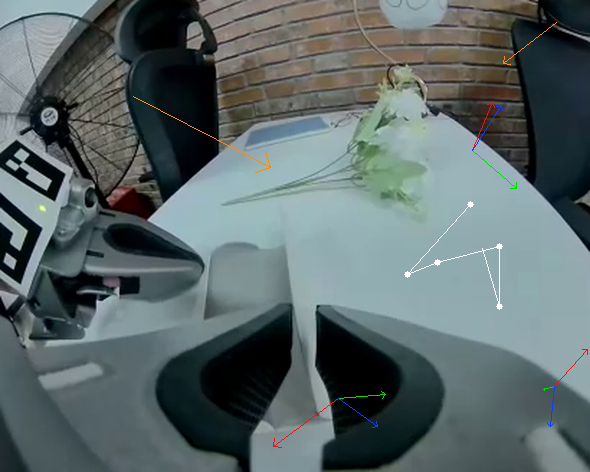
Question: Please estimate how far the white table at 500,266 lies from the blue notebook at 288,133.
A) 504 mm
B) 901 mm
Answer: A

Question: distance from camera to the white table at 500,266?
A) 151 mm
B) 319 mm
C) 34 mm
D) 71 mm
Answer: A

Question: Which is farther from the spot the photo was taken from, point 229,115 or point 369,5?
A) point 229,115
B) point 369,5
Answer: A

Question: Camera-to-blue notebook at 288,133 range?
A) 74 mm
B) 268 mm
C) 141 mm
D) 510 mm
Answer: D

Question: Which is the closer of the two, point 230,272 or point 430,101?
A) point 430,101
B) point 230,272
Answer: B

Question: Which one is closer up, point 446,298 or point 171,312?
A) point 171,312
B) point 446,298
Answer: B

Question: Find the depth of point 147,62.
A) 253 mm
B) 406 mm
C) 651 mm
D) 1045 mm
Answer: A

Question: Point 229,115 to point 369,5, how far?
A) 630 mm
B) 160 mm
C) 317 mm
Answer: A

